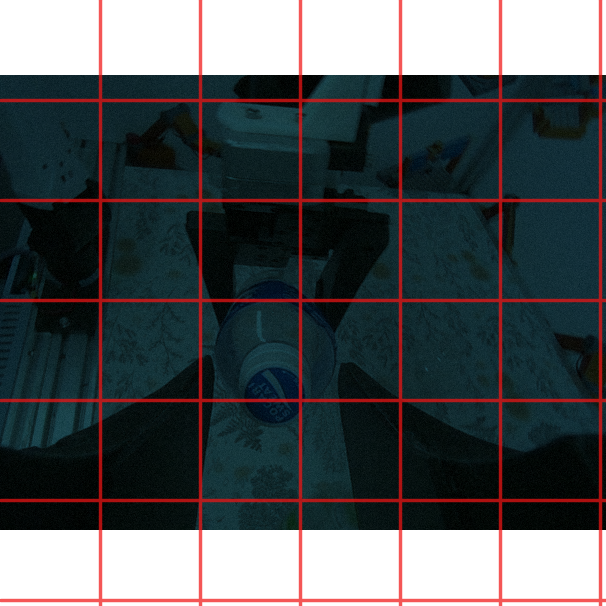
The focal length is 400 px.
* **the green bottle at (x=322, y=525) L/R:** right
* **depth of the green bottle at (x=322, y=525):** 321 mm
